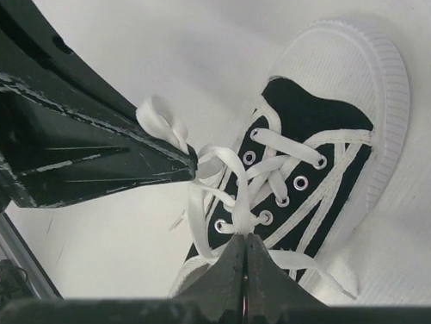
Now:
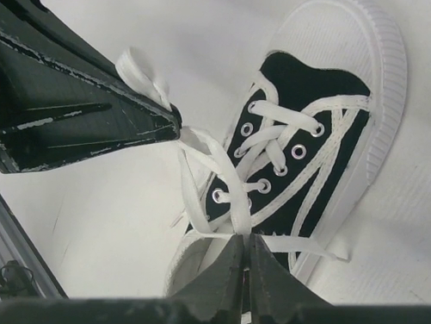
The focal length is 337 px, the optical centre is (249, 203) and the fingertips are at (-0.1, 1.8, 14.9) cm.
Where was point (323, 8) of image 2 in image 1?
[328, 37]
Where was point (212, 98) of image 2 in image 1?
[212, 112]
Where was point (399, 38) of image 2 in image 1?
[403, 70]
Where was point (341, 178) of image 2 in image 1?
[341, 210]
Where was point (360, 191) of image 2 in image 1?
[360, 218]
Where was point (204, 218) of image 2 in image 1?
[207, 245]
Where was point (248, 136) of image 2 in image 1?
[250, 165]
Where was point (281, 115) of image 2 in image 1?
[284, 146]
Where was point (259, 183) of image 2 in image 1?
[262, 215]
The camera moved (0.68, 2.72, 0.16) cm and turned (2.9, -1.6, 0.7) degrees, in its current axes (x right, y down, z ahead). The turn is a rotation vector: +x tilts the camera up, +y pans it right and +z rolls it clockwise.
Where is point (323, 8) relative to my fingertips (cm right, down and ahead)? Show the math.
In image 1: (328, 37)
Lens distortion: small
With the camera's turn undone = (328, 37) rotated by (-2.9, 1.6, -0.7) degrees = (334, 56)
Disparity in y = 56 − 8 = 48 px
Pixels from centre = 56 − 203 = -147 px
Depth = (focal length × move down − pixels from centre × move ahead) ÷ disparity = (337 × 2.72 − (-147) × 0.16) ÷ 48 = (916.64 − (-23.52)) ÷ 48 = 940.16 ÷ 48 = 19.6 cm
Right of the camera ≈ 4.4 cm
Down from the camera ≈ -11.5 cm
Offset = (right, down, depth) − fingertips = (4.4, -11.5, 19.6) − (-0.1, 1.8, 14.9) = (4.5, -13.3, 4.7) cm
Between the fingers? no
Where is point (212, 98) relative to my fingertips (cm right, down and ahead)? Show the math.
In image 1: (212, 112)
Lens distortion: small
With the camera's turn undone = (212, 112) rotated by (-2.9, 1.6, -0.7) degrees = (221, 131)
Disparity in y = 131 − 98 = 33 px
Pixels from centre = 131 − 203 = -72 px
Depth = (focal length × move down − pixels from centre × move ahead) ÷ disparity = (337 × 2.72 − (-72) × 0.16) ÷ 33 = (916.64 − (-11.52)) ÷ 33 = 928.16 ÷ 33 = 28.1 cm
Right of the camera = (x − centre x) × depth ÷ focal length = (212 − 249) × 28.1 ÷ 337 = -3.1 cm
Down from the camera = (y − centre y) × depth ÷ focal length = (98 − 203) × 28.1 ÷ 337 = -8.8 cm
Offset = (right, down, depth) − fingertips = (-3.1, -8.8, 28.1) − (-0.1, 1.8, 14.9) = (-3.0, -10.6, 13.2) cm
Between the fingers? no
